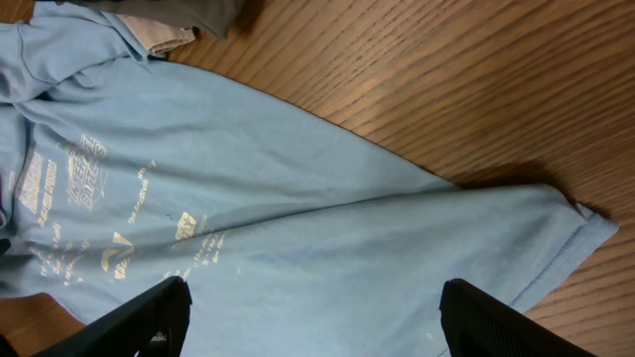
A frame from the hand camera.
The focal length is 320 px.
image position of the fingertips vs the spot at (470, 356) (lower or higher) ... higher
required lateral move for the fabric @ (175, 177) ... left
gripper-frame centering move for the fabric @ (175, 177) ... 0.14 metres left and 0.06 metres down
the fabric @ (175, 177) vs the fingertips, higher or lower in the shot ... higher
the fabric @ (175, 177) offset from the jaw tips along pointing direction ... 0.21 metres
